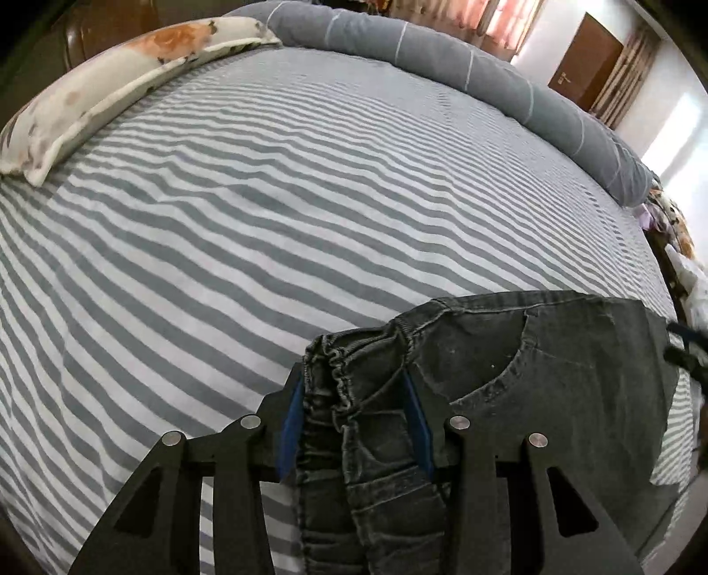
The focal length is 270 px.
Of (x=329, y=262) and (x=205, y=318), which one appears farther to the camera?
(x=329, y=262)

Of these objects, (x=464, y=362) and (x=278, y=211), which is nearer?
(x=464, y=362)

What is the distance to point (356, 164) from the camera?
21.3cm

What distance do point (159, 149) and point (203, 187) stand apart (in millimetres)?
92

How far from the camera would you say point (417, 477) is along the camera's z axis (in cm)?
9.9

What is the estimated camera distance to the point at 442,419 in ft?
0.254

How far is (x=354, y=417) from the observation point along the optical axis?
0.108 metres

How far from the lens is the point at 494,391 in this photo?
0.131m

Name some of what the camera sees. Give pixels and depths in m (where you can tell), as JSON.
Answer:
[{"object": "grey-and-white striped bed", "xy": [266, 221], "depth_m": 0.162}, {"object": "floral pillow", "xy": [111, 84]}, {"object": "long grey bolster", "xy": [465, 75], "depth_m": 0.480}, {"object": "brown door", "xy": [584, 58]}]

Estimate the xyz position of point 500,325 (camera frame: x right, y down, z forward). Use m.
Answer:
(0.091, 0.018, 0.154)

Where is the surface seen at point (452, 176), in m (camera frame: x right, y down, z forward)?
(0.099, -0.121, 0.245)

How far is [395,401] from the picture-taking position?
4.58 inches

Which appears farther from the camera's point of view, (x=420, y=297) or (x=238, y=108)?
(x=238, y=108)

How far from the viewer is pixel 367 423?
0.110m

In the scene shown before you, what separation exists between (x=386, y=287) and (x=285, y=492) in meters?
0.121

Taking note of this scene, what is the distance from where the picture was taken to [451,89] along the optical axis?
19.60 inches

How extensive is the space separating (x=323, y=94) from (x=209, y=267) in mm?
295

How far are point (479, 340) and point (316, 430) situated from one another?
10.2cm
